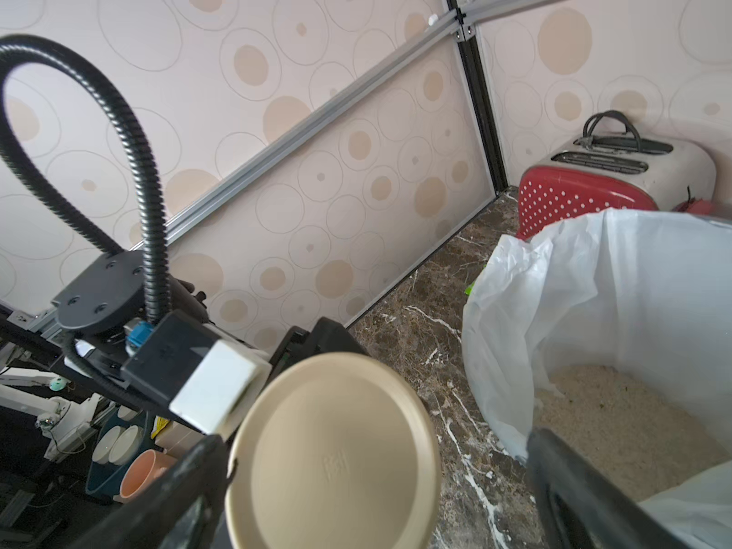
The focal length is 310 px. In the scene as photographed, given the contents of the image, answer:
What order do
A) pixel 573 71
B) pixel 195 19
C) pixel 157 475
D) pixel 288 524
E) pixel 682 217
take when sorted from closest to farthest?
pixel 288 524 → pixel 682 217 → pixel 195 19 → pixel 573 71 → pixel 157 475

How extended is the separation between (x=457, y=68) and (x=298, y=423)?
0.834m

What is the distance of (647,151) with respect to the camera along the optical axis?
47.3cm

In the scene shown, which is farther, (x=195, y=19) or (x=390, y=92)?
(x=390, y=92)

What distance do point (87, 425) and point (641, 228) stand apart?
1.544 m

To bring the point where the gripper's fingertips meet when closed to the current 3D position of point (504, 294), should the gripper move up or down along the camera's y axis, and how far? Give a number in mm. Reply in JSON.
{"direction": "up", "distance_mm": 30}

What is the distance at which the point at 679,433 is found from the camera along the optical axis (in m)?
0.366

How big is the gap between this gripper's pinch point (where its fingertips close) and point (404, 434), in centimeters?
2.6

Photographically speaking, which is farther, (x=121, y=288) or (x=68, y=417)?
(x=68, y=417)

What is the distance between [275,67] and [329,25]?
0.130 meters

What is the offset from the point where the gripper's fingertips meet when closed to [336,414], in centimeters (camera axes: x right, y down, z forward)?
(-1.6, 0.2, 2.8)

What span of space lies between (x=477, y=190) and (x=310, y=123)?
534 millimetres

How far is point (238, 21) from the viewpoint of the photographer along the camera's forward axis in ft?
1.733

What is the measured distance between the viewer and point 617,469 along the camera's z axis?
36.5cm

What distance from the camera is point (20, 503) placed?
2119 mm

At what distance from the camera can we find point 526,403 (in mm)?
358

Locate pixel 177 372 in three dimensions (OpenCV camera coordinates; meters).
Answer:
(-0.075, 0.036, 0.125)

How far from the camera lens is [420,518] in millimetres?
106

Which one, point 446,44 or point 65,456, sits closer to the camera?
point 446,44

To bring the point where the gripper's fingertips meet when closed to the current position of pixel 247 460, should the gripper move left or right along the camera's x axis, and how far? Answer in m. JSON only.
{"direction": "left", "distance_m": 0.050}

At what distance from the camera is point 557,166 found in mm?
534

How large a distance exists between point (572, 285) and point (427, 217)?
0.564 metres

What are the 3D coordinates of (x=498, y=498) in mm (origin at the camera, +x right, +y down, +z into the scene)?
(192, 300, 436)

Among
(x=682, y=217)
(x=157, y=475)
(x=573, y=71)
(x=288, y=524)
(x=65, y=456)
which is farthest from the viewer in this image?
(x=65, y=456)

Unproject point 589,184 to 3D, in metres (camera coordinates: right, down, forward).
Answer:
(0.359, -0.136, 0.478)

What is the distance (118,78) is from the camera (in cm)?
49.5

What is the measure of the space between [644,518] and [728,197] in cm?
69.5
